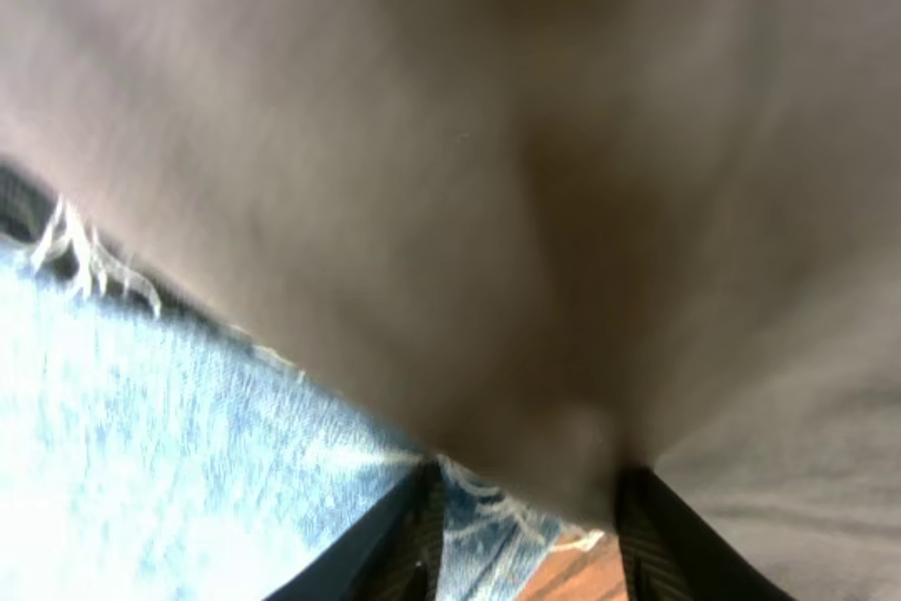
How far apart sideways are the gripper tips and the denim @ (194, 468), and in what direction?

I'd say 2.7 inches to the left.

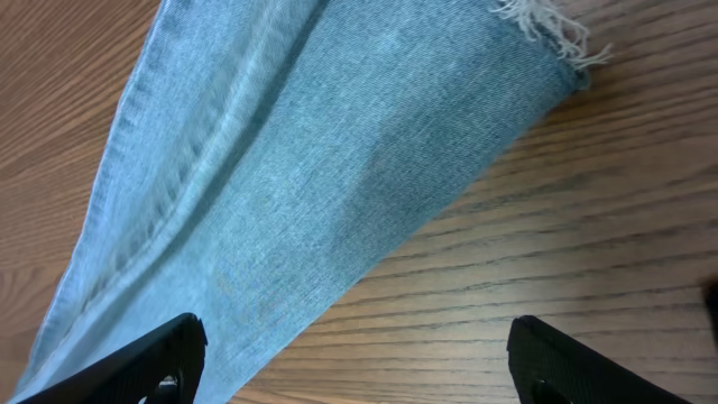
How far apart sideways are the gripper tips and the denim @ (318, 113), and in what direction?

I'd say 0.7 inches to the left.

